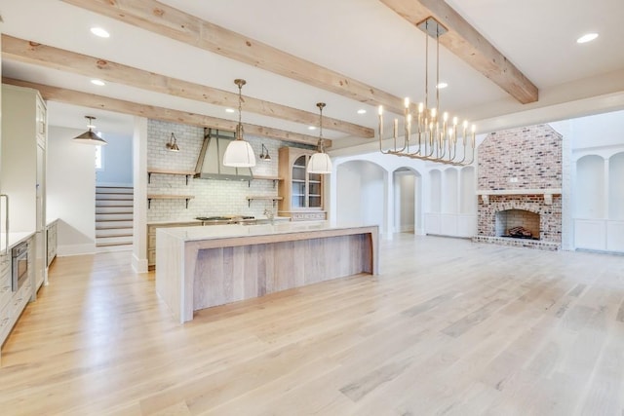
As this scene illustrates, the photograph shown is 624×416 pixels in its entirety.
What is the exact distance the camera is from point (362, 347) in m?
2.46

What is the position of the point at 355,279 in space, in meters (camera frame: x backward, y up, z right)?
(-4.52, -1.06, 0.64)

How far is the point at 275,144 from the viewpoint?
7.15m

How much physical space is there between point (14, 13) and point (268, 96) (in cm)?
273

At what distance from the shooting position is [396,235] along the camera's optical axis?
33.7 ft

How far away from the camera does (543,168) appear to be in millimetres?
7684

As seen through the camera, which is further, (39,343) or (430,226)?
(430,226)

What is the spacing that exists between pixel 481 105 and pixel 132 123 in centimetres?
612

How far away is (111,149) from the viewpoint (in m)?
10.0

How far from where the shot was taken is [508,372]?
83.2 inches

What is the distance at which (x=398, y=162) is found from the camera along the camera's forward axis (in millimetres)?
9734

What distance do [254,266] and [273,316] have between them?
2.52ft

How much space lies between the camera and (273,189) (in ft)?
23.7

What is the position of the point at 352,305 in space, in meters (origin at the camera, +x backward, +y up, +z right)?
(-3.41, -1.09, 0.45)

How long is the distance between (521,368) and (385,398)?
110 centimetres

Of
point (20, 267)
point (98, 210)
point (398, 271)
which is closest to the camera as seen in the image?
point (20, 267)

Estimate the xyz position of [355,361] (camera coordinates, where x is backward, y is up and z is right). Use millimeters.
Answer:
(-2238, -1134, 319)

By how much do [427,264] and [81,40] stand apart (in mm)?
5750

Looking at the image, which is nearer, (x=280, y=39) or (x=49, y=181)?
(x=280, y=39)

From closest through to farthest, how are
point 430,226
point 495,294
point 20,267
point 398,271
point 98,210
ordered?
point 20,267
point 495,294
point 398,271
point 98,210
point 430,226

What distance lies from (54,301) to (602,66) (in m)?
6.80

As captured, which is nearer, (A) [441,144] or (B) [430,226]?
(A) [441,144]

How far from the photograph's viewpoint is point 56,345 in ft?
8.10
